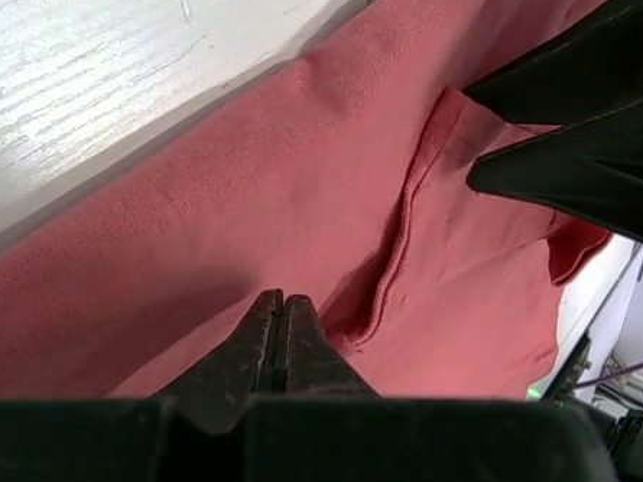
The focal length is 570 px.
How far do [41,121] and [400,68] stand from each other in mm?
98

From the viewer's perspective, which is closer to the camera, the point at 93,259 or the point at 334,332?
the point at 93,259

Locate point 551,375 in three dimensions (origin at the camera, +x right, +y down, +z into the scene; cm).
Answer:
(23.7, 14.0, 58.9)

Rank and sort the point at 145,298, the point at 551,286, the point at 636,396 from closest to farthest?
1. the point at 145,298
2. the point at 551,286
3. the point at 636,396

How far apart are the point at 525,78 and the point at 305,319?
0.442 feet

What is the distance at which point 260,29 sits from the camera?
5.38 inches

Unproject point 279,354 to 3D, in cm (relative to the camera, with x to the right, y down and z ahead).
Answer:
(-0.7, 2.0, 10.1)

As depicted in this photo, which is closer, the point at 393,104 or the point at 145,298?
the point at 145,298

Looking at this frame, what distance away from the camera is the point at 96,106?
0.365 feet

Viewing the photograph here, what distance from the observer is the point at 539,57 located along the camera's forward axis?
196 mm

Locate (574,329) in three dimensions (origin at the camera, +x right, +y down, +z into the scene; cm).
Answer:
(26.2, 9.2, 59.2)

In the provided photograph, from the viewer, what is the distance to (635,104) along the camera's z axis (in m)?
0.17

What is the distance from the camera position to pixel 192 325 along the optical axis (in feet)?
0.48

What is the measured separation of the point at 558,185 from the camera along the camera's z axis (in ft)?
0.65

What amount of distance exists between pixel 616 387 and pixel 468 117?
820 millimetres

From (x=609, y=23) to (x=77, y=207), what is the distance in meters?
0.17

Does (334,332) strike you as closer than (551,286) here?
Yes

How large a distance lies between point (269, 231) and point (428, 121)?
0.08 metres

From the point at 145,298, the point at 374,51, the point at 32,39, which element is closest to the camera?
the point at 32,39

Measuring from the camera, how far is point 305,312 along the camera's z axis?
0.12 metres

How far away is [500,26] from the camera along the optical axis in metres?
0.21

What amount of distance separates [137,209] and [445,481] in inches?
3.96

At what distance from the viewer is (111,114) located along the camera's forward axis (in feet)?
0.38
